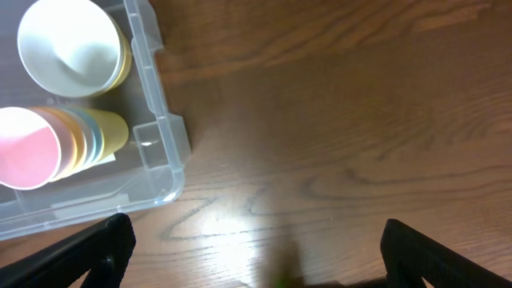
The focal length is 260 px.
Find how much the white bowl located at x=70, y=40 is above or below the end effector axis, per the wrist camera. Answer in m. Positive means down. -0.053
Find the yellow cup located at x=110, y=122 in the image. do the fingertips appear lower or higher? Lower
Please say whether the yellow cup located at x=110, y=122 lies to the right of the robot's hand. No
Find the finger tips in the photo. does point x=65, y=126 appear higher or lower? Higher
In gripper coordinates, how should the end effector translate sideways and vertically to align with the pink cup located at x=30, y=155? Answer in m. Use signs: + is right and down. -0.208, 0.039
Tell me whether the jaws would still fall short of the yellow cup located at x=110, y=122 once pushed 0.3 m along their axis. No
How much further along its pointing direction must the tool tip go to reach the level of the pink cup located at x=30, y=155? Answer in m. 0.139
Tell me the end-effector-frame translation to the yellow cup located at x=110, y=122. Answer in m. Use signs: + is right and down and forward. -0.188, 0.045, 0.244
